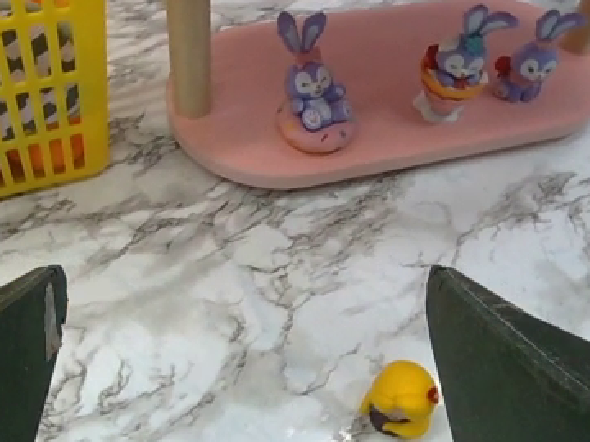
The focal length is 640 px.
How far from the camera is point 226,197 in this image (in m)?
0.49

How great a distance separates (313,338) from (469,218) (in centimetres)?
16.3

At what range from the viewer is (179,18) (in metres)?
0.42

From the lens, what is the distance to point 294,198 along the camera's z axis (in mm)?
495

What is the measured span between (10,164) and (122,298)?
0.400 ft

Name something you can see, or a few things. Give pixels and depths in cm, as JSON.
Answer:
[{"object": "yellow figurine", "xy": [402, 398], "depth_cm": 35.5}, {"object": "table", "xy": [236, 221], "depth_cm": 47.7}]

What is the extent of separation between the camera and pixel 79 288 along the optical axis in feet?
1.42

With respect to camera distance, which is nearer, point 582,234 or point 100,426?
point 100,426

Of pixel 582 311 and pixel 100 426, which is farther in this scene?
pixel 582 311

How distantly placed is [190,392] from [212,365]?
21 mm

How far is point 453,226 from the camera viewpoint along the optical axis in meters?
0.49

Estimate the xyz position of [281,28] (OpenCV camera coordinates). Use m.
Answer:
(-0.010, -0.137, 0.454)

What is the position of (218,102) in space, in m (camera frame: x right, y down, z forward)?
(-0.061, -0.094, 0.507)

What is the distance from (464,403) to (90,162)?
15.67 inches

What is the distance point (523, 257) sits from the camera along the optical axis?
1.586 feet

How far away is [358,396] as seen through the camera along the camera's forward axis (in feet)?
1.34

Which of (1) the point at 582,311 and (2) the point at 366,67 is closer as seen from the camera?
(1) the point at 582,311

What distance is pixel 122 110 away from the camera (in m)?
0.53
